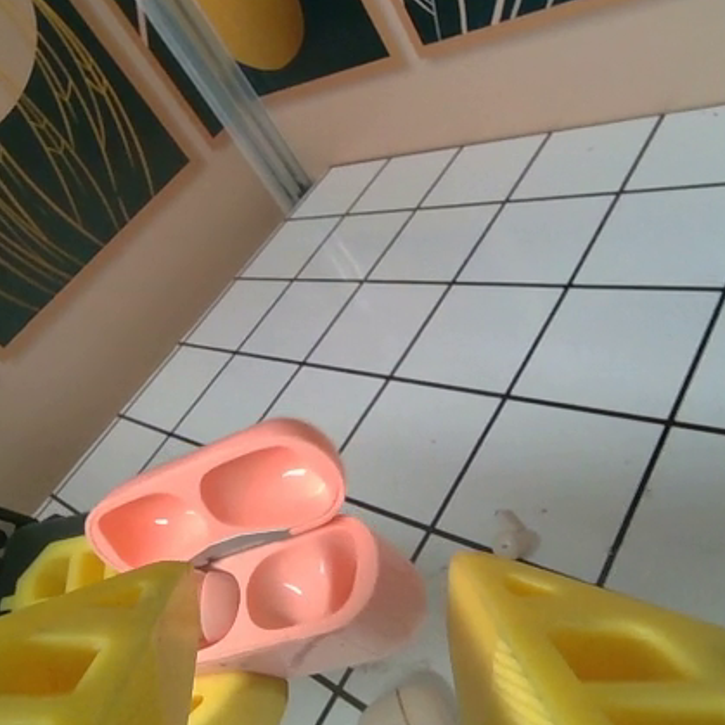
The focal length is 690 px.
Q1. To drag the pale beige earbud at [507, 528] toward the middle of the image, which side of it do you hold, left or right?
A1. left

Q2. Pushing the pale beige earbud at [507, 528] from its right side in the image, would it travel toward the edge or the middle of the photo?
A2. the middle

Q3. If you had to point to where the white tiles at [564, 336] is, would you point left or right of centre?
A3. right

